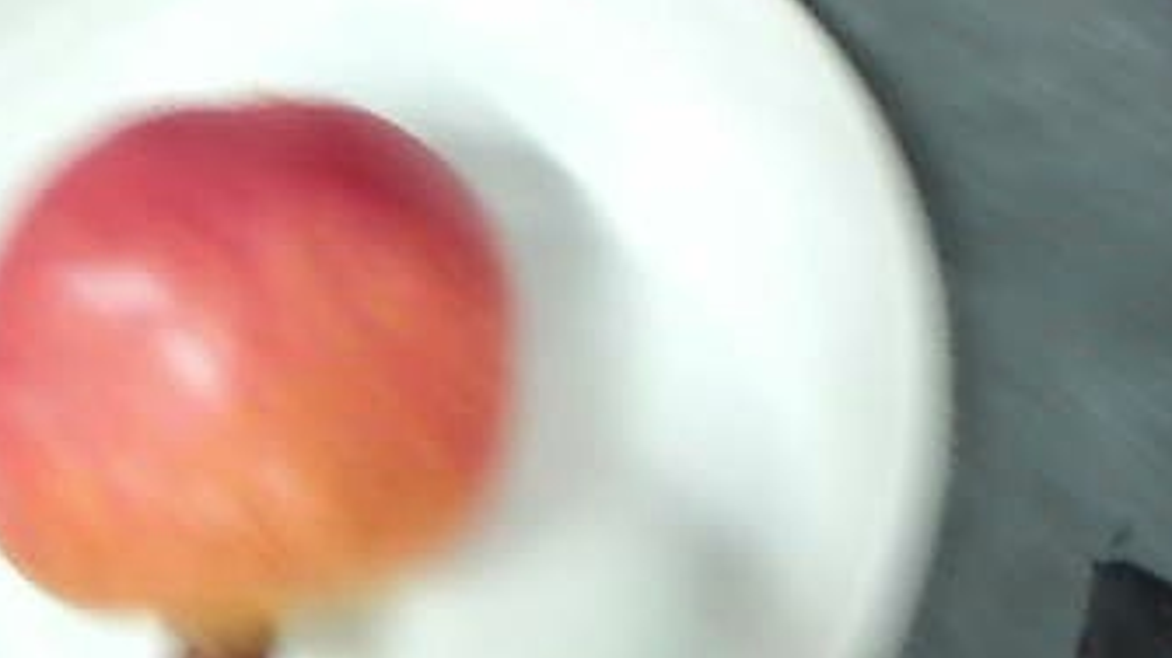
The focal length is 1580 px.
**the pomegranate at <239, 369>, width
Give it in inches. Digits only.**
3.1

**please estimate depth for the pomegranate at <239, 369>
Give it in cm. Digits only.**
19.7

